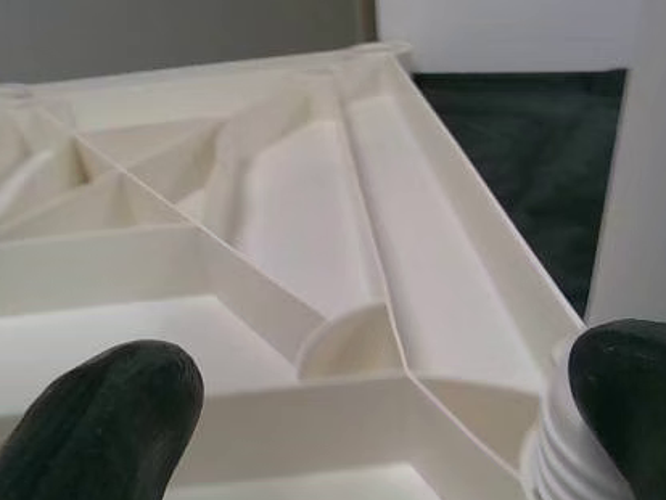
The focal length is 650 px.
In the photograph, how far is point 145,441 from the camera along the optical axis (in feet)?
0.260

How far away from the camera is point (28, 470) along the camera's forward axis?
0.062 meters

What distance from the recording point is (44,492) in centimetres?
6.0

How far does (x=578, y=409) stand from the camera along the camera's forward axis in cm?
9.9

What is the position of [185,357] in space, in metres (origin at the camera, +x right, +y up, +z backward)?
(-0.023, -0.017, -0.099)

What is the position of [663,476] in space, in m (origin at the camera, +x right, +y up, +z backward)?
(0.039, -0.027, -0.075)

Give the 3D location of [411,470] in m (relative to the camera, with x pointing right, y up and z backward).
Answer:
(0.019, -0.054, -0.154)

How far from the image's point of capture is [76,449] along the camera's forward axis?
6.5 cm

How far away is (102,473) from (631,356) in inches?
2.66

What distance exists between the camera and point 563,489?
0.342 feet

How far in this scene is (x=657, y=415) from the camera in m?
0.077

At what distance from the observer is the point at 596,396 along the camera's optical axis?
9.1 cm

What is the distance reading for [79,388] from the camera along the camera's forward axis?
0.074 meters
